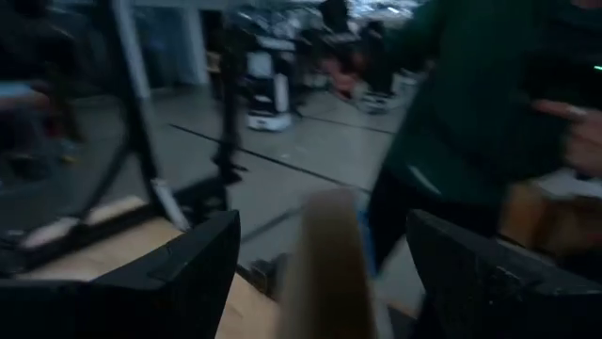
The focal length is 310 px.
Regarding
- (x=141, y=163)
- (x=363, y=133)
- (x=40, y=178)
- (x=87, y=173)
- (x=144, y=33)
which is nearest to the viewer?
(x=141, y=163)

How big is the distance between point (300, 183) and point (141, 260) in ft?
9.477

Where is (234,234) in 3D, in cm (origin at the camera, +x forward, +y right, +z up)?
(9.7, -2.2, -2.0)

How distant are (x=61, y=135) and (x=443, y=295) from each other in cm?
481.7

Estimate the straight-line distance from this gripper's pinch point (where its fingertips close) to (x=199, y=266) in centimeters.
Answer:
5.1

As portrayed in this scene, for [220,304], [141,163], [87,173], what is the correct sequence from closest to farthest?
1. [220,304]
2. [141,163]
3. [87,173]

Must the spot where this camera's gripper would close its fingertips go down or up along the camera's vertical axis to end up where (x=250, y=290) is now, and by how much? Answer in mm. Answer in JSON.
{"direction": "down", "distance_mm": 209}

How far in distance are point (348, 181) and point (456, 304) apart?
2873mm

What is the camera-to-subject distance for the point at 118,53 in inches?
26.23

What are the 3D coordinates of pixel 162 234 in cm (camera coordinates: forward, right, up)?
(76.5, -35.5, -15.8)

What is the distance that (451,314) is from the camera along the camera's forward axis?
0.082 m

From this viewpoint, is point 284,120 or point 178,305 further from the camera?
point 284,120

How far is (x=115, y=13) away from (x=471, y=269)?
2.631 ft

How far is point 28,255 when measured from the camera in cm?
67.7

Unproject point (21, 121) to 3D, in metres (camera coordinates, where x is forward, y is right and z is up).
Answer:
(2.767, -2.587, 0.463)

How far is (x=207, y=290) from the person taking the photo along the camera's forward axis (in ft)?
0.251

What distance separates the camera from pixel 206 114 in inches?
205.36

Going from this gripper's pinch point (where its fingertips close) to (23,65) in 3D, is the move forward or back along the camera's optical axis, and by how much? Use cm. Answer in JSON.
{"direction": "forward", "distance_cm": 16.6}

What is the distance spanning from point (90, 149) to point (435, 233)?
485.2 cm

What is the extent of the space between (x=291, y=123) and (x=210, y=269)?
4.827 meters

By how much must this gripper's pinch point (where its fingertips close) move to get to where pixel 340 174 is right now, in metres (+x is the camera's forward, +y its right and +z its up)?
(2.956, 0.371, -0.004)

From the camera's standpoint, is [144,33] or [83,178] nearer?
[83,178]

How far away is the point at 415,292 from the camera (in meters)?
1.709

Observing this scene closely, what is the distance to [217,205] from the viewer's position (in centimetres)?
97.1

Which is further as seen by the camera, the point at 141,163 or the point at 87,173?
the point at 87,173

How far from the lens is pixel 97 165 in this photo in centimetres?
347.9

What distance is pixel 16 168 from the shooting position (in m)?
2.822
